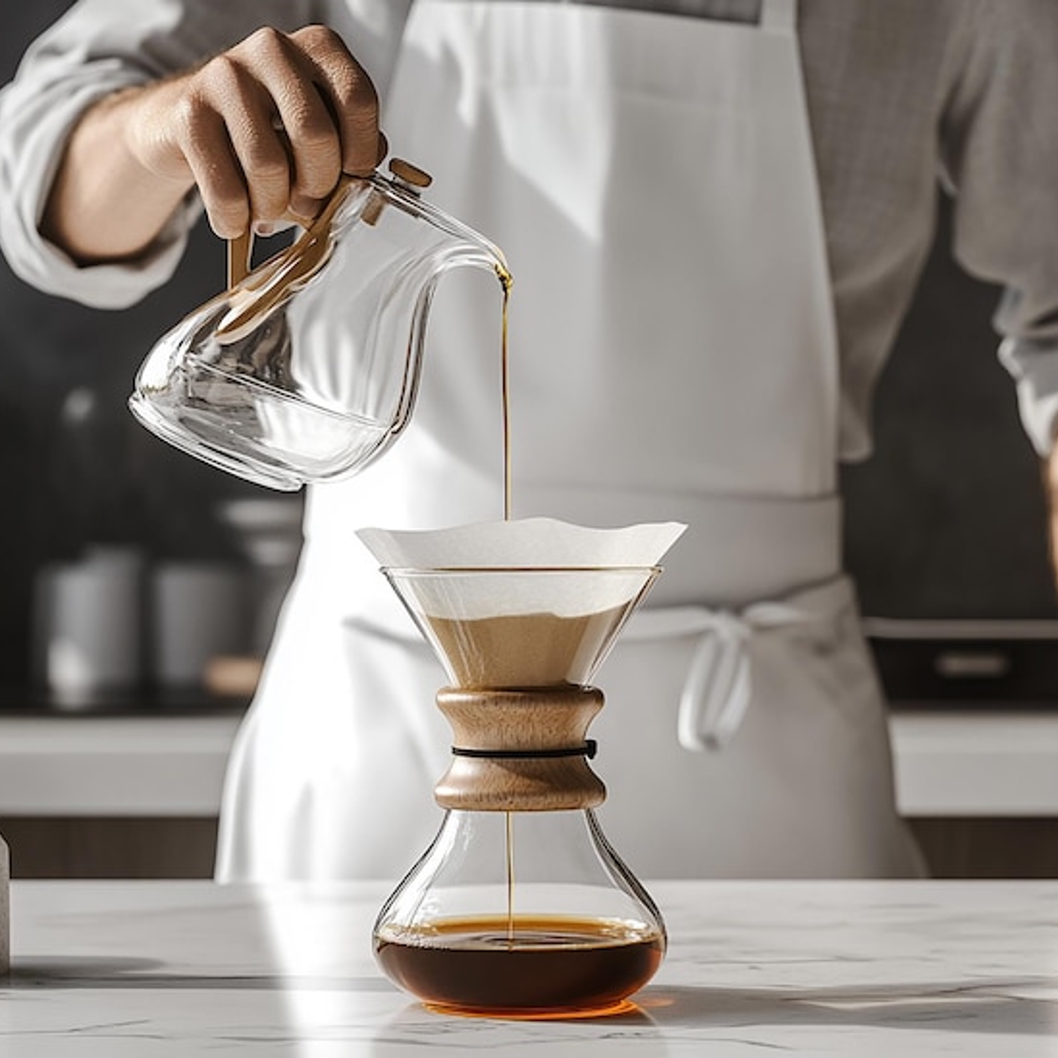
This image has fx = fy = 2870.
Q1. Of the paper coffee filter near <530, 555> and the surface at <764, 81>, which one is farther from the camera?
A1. The surface at <764, 81>

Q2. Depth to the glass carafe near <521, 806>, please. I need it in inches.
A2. 49.1 in

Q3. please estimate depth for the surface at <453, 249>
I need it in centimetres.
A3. 140.3 cm

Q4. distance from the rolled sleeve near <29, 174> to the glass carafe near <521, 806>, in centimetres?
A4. 73.2 cm

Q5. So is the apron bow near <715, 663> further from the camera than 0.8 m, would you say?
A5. Yes

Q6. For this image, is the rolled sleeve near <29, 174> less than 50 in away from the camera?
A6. No

